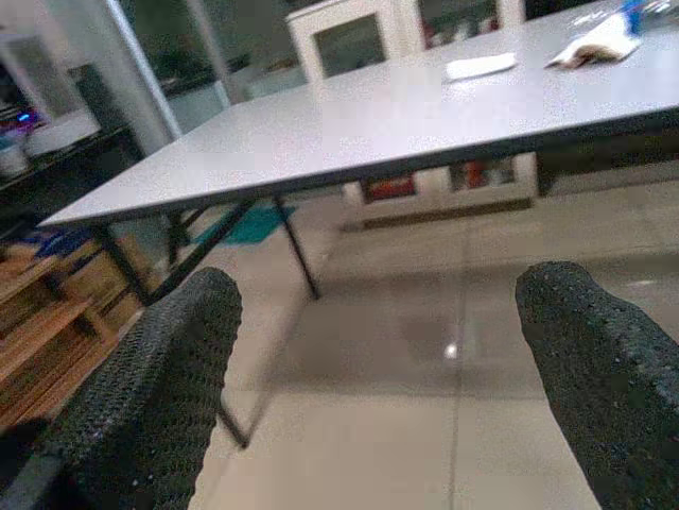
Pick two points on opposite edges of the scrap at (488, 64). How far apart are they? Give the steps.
Actual size ≈ 10.4 cm
Edge pixels: (446, 73), (515, 59)
Apparent size = √((515 - 446)² + (73 - 59)²) = 70 px
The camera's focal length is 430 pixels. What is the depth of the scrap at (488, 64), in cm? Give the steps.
Depth = focal length × actual size / apparent size = 430 × 10.4 / 70 = 63.9 cm
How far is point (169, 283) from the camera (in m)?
0.863
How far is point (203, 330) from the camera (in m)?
0.081
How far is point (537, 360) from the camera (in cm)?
9.4
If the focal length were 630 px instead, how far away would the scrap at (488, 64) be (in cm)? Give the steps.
Depth = focal length × actual size / apparent size = 630 × 10.4 / 70 = 93.6 cm
